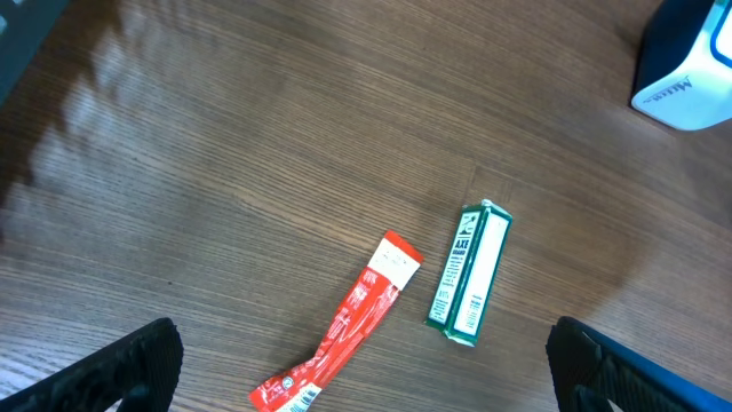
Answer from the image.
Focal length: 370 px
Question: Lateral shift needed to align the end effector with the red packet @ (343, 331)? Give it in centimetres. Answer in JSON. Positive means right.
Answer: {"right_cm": -1.5}

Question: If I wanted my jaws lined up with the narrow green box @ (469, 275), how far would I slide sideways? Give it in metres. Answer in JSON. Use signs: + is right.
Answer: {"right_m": 0.071}

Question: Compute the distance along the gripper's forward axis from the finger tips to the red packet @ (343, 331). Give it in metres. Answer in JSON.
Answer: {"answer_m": 0.115}

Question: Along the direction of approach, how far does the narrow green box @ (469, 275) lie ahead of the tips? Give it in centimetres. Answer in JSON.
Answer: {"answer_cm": 13.9}

